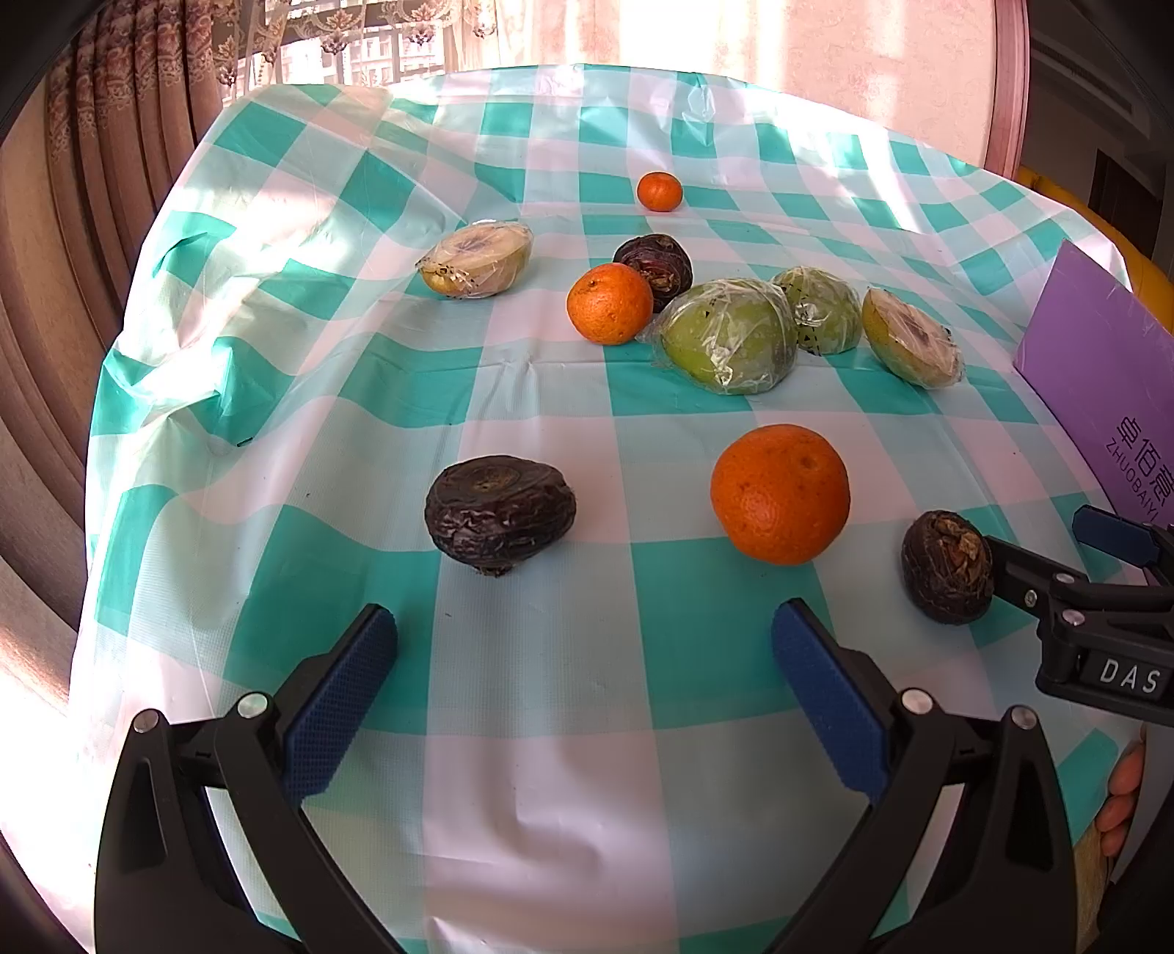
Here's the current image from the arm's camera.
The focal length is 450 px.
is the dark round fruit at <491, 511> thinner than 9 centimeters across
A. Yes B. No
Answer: A.
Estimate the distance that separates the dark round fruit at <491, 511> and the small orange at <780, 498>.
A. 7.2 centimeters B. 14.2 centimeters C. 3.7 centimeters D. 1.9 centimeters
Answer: A.
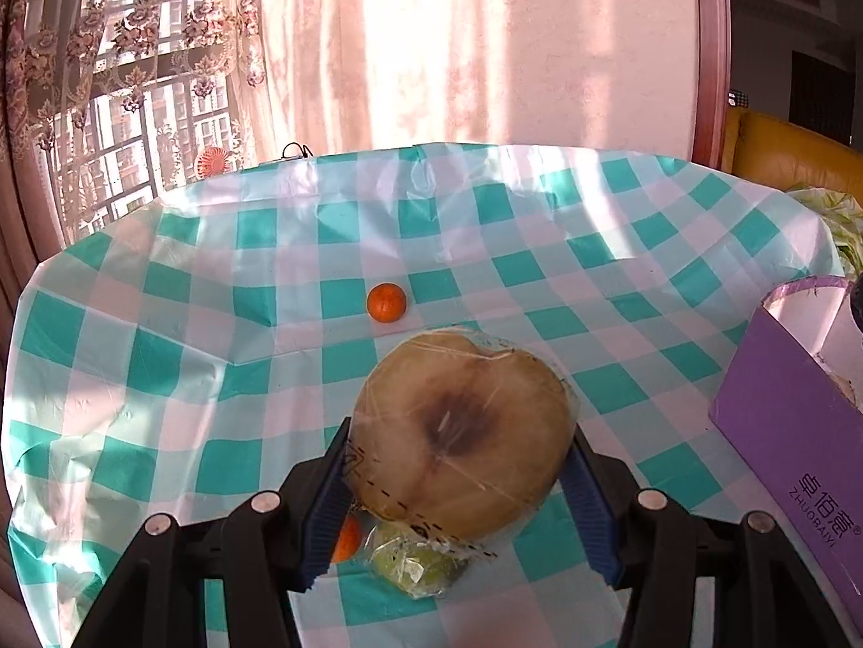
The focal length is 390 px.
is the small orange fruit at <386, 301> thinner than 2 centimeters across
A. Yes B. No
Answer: B.
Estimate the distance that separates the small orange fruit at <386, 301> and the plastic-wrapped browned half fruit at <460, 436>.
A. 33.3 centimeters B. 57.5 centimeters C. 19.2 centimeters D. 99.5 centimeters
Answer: A.
